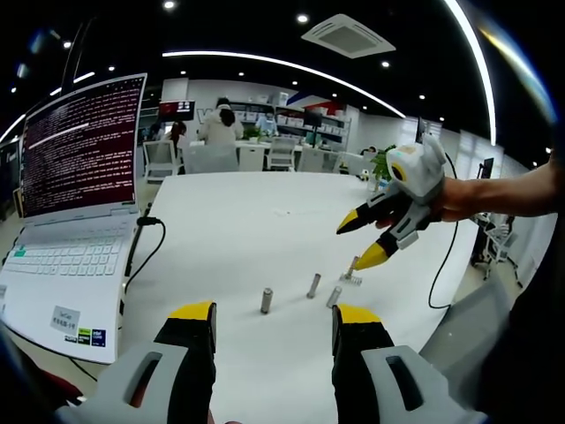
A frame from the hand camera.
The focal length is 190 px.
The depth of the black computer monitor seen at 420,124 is 150.0 cm.
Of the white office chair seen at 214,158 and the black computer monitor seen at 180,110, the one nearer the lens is the white office chair.
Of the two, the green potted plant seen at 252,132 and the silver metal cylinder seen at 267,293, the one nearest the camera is the silver metal cylinder.
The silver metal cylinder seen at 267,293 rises 5.5 cm from the table.
